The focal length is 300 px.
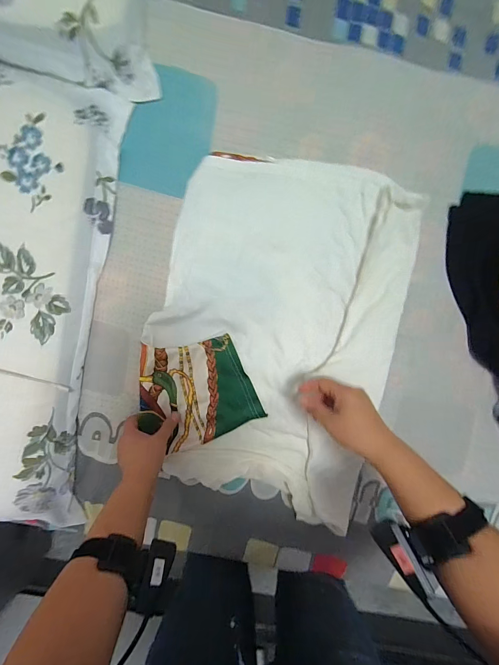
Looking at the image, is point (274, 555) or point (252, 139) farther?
point (274, 555)

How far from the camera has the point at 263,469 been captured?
1.667 feet

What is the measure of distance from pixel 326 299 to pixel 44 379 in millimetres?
467

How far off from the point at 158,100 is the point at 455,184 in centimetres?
50.7

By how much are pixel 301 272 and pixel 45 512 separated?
593mm

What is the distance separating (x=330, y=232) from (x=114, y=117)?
1.311ft

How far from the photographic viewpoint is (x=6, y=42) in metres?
0.443

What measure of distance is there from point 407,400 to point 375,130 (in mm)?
450

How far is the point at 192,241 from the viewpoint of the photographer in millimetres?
494

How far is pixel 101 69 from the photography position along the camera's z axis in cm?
47.1

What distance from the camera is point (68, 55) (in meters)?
0.454

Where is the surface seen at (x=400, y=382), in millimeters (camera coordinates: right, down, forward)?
(257, 85, 515)

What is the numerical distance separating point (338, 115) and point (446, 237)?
0.265 metres

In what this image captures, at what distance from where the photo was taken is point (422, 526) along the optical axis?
12.50 inches

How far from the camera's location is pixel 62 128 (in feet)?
1.432

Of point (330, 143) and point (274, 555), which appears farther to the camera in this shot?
point (274, 555)

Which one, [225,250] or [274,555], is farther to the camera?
[274,555]

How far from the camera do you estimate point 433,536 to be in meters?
0.310

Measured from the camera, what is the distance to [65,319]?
473 millimetres

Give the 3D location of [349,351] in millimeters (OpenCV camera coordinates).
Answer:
(167, 31, 500)

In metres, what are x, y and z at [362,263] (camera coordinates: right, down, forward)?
(0.188, -0.115, 0.502)
